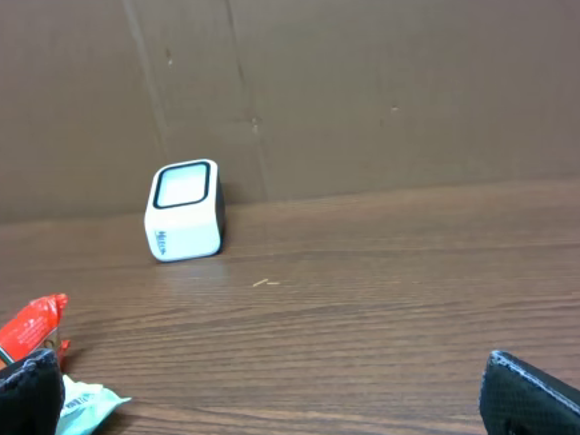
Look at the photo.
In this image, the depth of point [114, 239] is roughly 0.63 metres.
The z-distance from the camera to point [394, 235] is 0.51 metres.
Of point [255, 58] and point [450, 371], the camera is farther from point [255, 58].
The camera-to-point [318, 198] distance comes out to 0.64 metres.
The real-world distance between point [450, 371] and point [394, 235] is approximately 0.21 metres.
